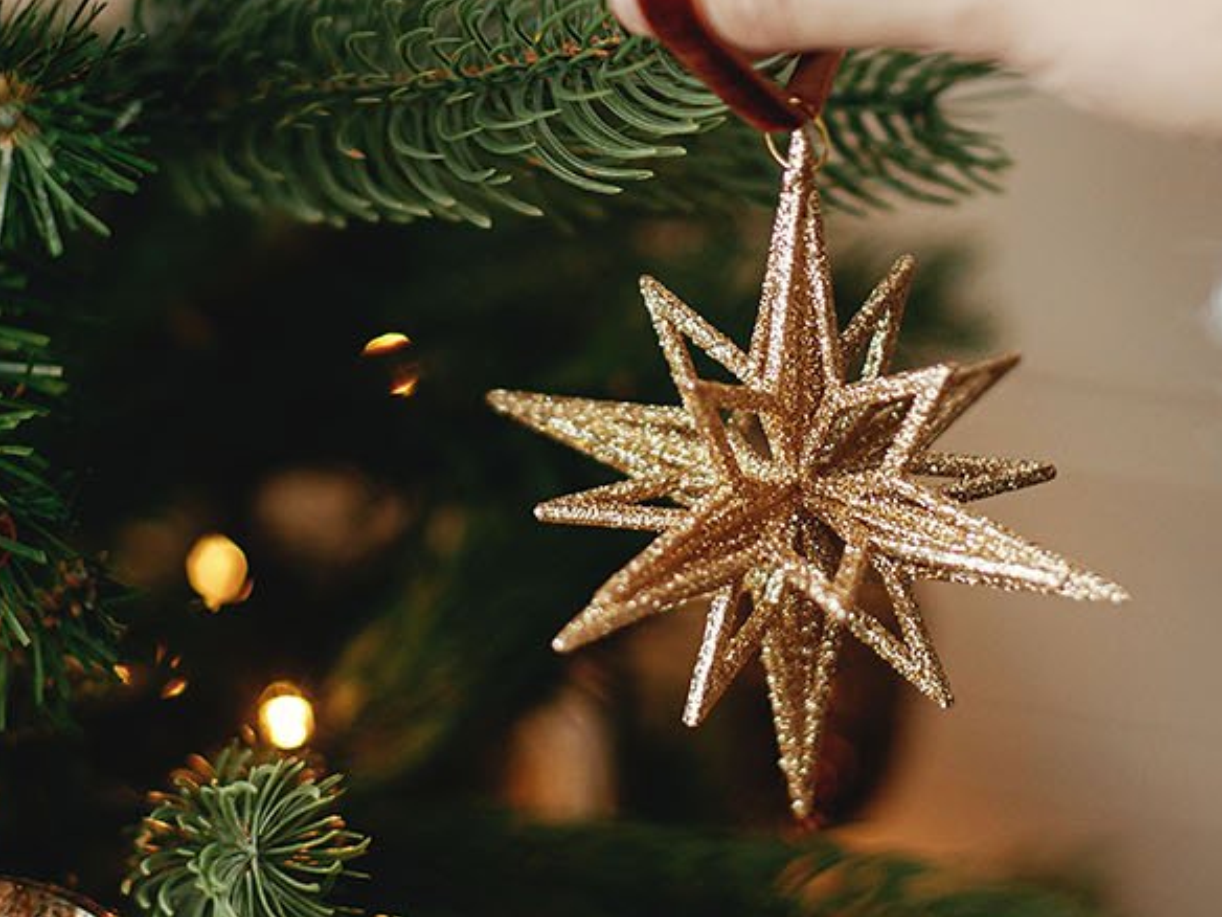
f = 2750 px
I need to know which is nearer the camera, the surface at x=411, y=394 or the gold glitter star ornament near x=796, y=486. gold glitter star ornament near x=796, y=486
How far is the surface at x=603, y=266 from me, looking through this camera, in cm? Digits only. 60.3
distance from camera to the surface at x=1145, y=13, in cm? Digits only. 38.1
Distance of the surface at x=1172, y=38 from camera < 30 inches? yes
